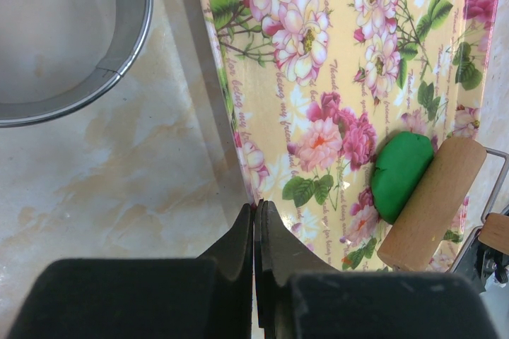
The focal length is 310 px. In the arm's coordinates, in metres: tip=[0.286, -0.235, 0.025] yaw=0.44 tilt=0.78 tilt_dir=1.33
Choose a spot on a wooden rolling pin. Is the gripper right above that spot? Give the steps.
Wooden rolling pin: at (432, 205)
Going straight down, the gripper lands at: (247, 201)
Offset right in the image ≈ 0.126 m
Offset up in the image ≈ -0.019 m
Image right, in the arm's axes = (cos(yaw), sin(yaw)) = (cos(0.44), sin(0.44)) = (0.905, 0.426)
Image up, in the arm's axes = (-sin(yaw), cos(yaw)) = (-0.426, 0.905)
Move = offset right * image right + offset up * image up = 0.126 * (0.905, 0.426) + (-0.019) * (-0.426, 0.905) = (0.122, 0.036) m
New position = tip + move = (0.286, -0.235) + (0.122, 0.036) = (0.408, -0.199) m
Distance to move = sqrt(0.122^2 + 0.036^2) = 0.127 m
Lined up (within 0.02 m)? 0.127 >= 0.02, so no
